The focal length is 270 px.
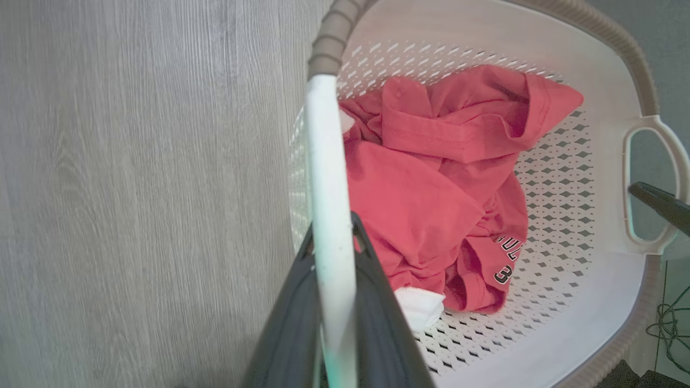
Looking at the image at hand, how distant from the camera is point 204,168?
393 mm

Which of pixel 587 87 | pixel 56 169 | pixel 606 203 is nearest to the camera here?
pixel 587 87

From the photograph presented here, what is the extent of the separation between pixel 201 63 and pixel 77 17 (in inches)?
6.38

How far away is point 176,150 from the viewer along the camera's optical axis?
0.379 metres

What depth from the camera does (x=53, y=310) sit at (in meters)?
0.333

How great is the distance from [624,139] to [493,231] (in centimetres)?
13.6

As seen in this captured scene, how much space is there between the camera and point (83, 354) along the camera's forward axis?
0.347 metres

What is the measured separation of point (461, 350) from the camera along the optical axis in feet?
0.652

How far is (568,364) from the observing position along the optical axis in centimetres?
16.8

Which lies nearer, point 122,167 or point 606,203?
point 606,203

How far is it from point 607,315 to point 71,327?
0.611 metres

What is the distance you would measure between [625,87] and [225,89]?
45.8 centimetres

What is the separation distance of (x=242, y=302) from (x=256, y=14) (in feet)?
1.517

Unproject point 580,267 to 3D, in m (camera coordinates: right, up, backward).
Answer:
(0.223, -0.078, -0.237)

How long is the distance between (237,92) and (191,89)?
2.51 inches

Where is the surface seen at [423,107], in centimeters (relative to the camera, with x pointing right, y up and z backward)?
(6.2, 5.9, -20.1)

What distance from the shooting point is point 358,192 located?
191mm

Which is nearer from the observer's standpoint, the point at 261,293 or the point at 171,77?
the point at 171,77

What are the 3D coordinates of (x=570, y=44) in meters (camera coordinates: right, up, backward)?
(0.158, 0.097, -0.174)

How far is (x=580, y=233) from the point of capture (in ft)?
0.813

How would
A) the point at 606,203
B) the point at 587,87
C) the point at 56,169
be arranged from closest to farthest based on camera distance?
the point at 587,87
the point at 606,203
the point at 56,169

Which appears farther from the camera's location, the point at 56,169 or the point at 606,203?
the point at 56,169

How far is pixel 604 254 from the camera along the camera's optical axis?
9.02 inches
